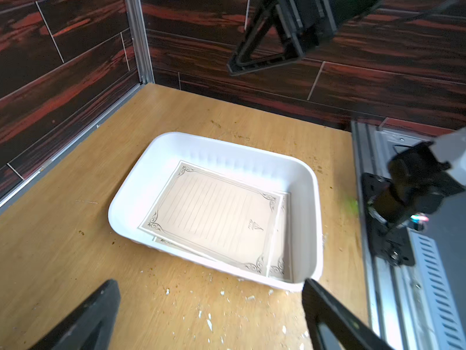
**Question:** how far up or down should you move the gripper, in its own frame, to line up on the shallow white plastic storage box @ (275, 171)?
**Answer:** down by 9.6 cm

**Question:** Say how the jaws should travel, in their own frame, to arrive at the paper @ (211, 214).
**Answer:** right by 1.3 cm, then down by 15.6 cm, then forward by 26.1 cm

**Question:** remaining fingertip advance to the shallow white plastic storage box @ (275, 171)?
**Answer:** about 32.4 cm

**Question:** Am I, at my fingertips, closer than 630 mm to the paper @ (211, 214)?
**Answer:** yes

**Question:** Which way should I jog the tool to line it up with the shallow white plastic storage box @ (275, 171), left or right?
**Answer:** right

